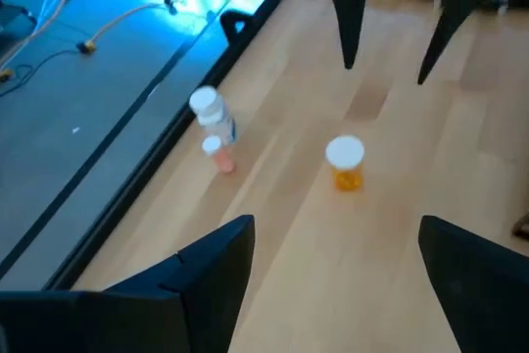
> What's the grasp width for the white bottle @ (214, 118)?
About 0.045 meters
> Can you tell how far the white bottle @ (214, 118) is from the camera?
About 0.442 meters
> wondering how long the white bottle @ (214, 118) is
About 0.091 meters
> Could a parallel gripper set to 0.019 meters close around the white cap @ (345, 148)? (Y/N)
N
